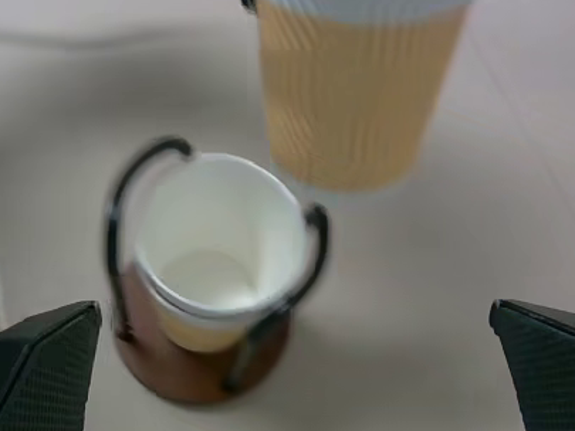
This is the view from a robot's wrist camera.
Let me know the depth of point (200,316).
~0.220 m

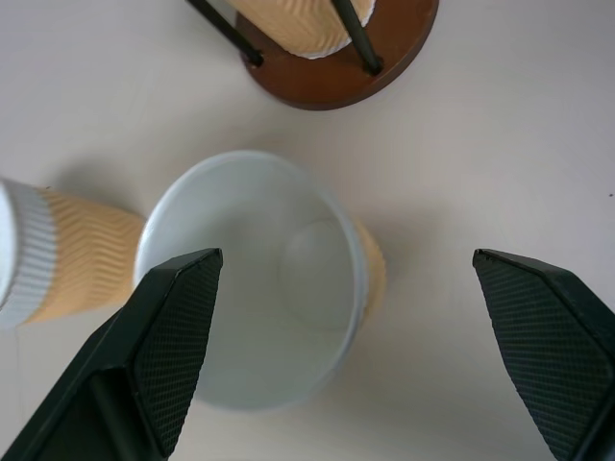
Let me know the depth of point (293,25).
~0.164 m

